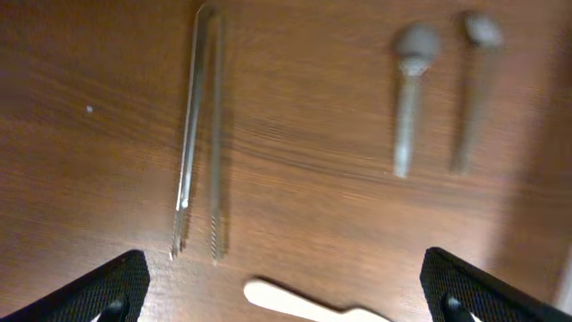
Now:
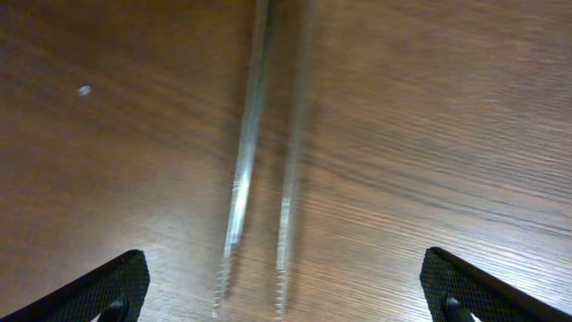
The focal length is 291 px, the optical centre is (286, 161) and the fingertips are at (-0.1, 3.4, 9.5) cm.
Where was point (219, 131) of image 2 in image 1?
[173, 130]
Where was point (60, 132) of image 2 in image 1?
[71, 138]
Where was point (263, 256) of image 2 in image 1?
[204, 214]
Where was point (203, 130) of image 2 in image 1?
[163, 130]
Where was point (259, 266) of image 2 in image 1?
[202, 223]
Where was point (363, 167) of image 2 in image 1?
[262, 148]
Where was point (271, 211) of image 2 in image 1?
[207, 182]
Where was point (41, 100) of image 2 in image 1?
[59, 117]
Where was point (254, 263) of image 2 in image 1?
[199, 220]
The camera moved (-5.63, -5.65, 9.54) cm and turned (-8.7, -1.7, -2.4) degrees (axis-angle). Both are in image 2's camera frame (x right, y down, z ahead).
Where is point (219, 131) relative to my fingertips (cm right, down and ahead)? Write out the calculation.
Same point in image 1: (173, 130)
Lens distortion: small
Corrected for the turn = (173, 130) rotated by (8.7, 1.7, 2.4) degrees = (182, 80)
Parallax in y = 80 - 131 = -51 px
Pixels from centre = 80 - 161 = -81 px
Depth = (focal length · move down - pixels from centre · move ahead) / parallax = (291 · (-5.65) - (-81) · 9.54) / (-51) = (-1644.15 - (-772.74)) / (-51) = -871.41 / (-51) = 17.1 cm
Right of the camera = (x - centre x) · depth / focal length = (219 - 286) · 17.1 / 291 = -3.9 cm
Down from the camera = (y - centre y) · depth / focal length = (131 - 161) · 17.1 / 291 = -1.8 cm
From the fingertips = (right, down, depth) - fingertips = (-3.9, -1.8, 17.1) - (-0.1, 3.4, 9.5) = (-3.8, -5.2, 7.6) cm
Is that point where the fingertips would close? no
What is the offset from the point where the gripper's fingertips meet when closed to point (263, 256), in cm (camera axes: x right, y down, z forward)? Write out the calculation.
Same point in image 1: (204, 214)
Lens distortion: small
Corrected for the turn = (204, 214) rotated by (8.7, 1.7, 2.4) degrees = (213, 166)
Parallax in y = 166 - 256 = -90 px
Pixels from centre = 166 - 161 = 5 px
Depth = (focal length · move down - pixels from centre · move ahead) / parallax = (291 · (-5.65) - 5 · 9.54) / (-90) = (-1644.15 - 47.7) / (-90) = -1691.85 / (-90) = 18.8 cm
Right of the camera = (x - centre x) · depth / focal length = (263 - 286) · 18.8 / 291 = -1.5 cm
Down from the camera = (y - centre y) · depth / focal length = (256 - 161) · 18.8 / 291 = 6.1 cm
From the fingertips = (right, down, depth) - fingertips = (-1.5, 6.1, 18.8) - (-0.1, 3.4, 9.5) = (-1.4, 2.7, 9.3) cm
Is that point where the fingertips would close? no
